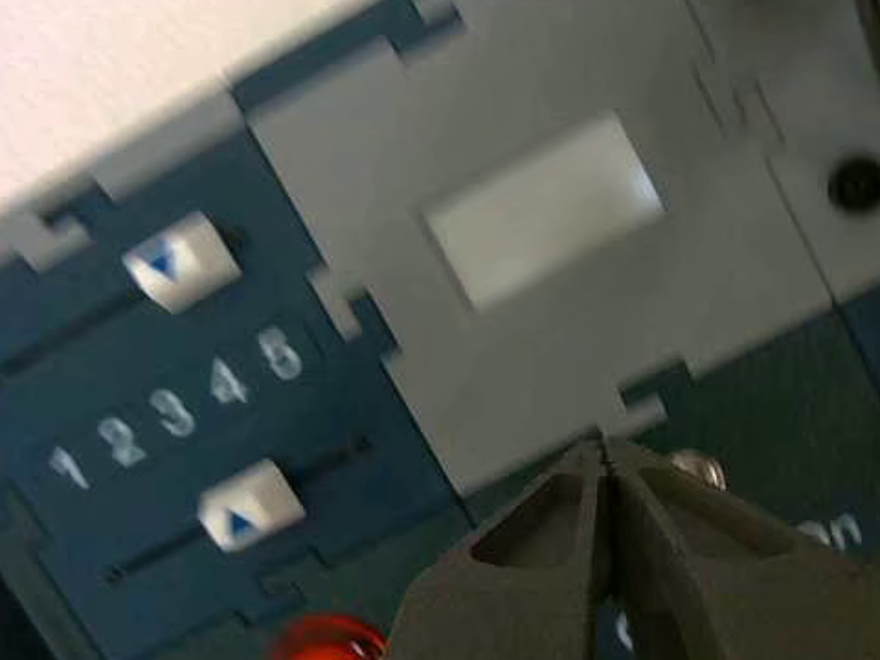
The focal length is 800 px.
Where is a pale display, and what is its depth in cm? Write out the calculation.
Location: (542, 230)
Endpoints: (448, 264), (639, 161)
Size in pixels = √((639 − 448)² + (264 − 161)²) = 217 px
Real size ≈ 4.9 cm
Distance = focal length × real size / size in pixels = 800 × 4.9 / 217 = 18.1 cm
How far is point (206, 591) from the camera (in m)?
0.194
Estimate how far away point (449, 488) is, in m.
0.189
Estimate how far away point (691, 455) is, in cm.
18.7
